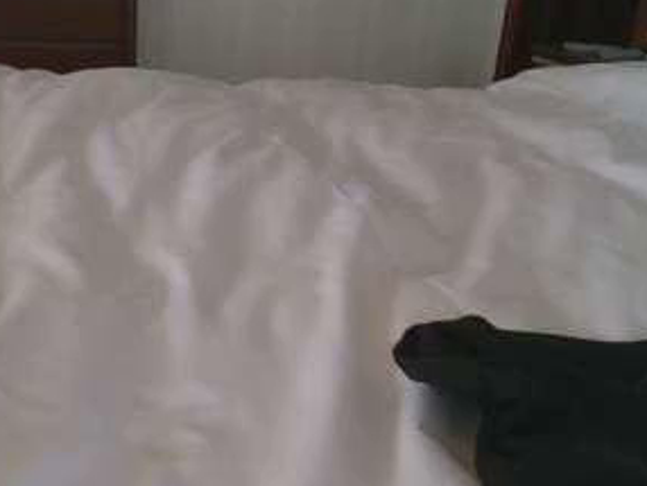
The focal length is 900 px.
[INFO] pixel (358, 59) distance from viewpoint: 3.6 m.
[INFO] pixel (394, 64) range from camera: 3.7 m.
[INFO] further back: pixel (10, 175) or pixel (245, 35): Pixel (245, 35).
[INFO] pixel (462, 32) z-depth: 3.8 m.
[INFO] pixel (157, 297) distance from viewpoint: 0.6 m.
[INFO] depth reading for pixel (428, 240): 0.8 m.
